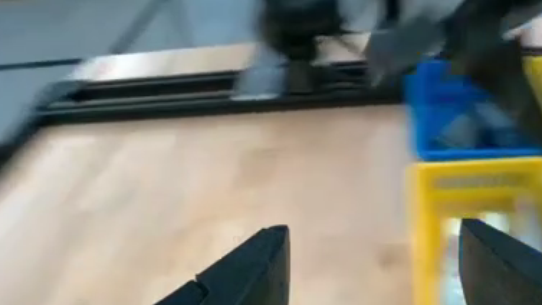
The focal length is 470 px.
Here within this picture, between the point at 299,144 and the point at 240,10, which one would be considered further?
the point at 240,10

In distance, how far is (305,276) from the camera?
1.277 feet

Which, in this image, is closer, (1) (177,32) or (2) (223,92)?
(2) (223,92)

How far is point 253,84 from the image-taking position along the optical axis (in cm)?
59.9

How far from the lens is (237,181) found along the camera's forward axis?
49.9 centimetres

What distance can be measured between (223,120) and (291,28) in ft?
0.482

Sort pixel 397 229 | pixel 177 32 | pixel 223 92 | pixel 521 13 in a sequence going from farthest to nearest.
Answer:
pixel 177 32, pixel 223 92, pixel 397 229, pixel 521 13

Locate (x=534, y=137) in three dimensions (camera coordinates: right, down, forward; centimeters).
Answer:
(13.7, -0.8, 22.8)

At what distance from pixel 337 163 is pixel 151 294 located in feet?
0.708

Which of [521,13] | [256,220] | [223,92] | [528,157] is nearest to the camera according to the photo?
[521,13]

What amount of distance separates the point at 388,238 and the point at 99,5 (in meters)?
3.616

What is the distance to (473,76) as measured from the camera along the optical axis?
0.238m

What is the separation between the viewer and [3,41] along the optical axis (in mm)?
3385

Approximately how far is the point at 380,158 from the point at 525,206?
154 millimetres

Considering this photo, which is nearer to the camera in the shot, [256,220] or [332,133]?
[256,220]

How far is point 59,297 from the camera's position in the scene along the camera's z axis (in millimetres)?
438

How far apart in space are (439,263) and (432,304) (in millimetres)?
67

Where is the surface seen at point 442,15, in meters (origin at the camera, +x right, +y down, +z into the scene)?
(0.082, -0.066, 0.216)

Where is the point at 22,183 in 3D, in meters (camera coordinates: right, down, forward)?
(-0.287, 0.036, 0.580)

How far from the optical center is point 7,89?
2.789m

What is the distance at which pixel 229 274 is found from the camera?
0.079m

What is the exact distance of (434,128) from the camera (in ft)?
1.594

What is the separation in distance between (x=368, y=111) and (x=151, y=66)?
35.6 cm
